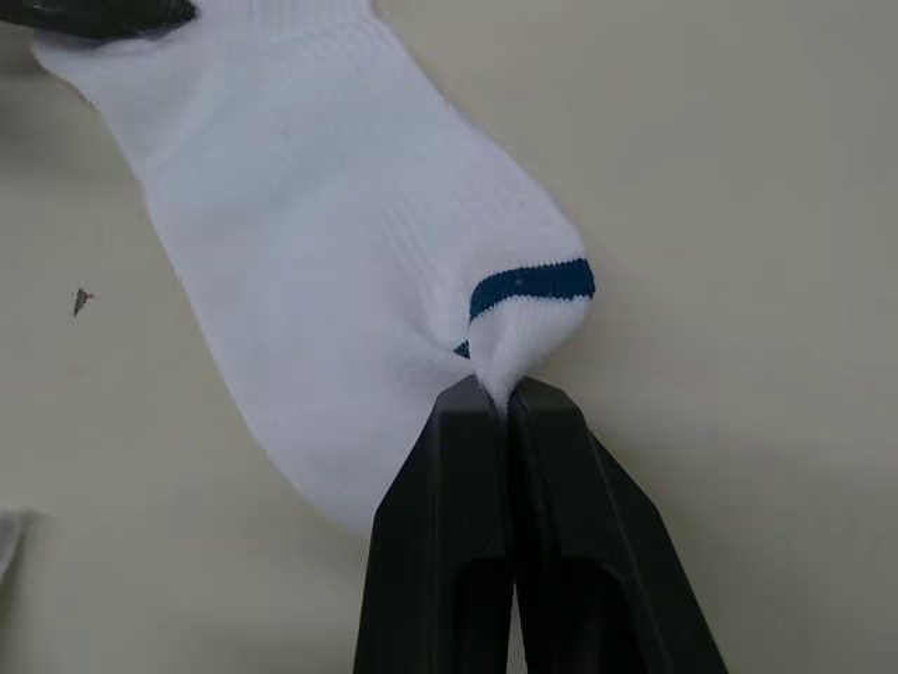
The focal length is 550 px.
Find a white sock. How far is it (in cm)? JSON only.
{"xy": [354, 239], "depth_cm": 11.7}
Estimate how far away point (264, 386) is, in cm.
10.9
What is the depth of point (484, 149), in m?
0.126
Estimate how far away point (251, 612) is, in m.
0.095
